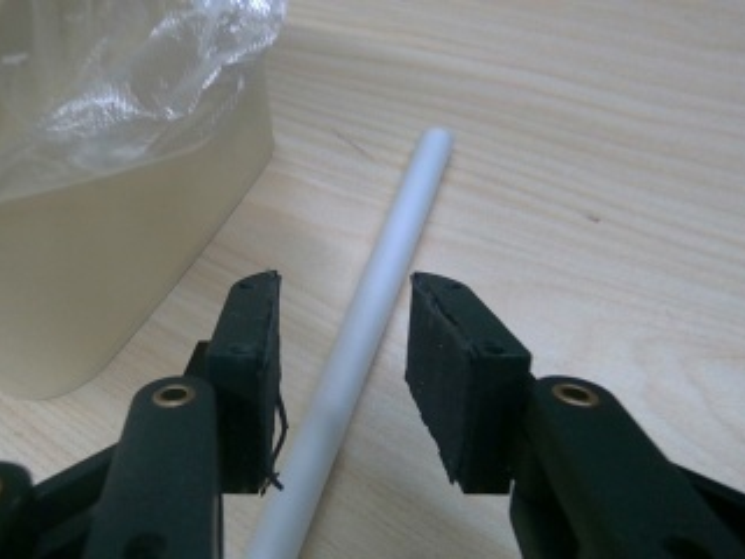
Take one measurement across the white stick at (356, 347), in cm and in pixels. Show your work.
Real size: about 1.2 cm
Endpoints: (337, 340), (374, 355)
Size in the image = sqrt((374 - 337)^2 + (355 - 340)^2) = 40 px
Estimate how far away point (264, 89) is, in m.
0.178
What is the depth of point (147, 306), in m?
0.164
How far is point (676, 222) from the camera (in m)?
0.167
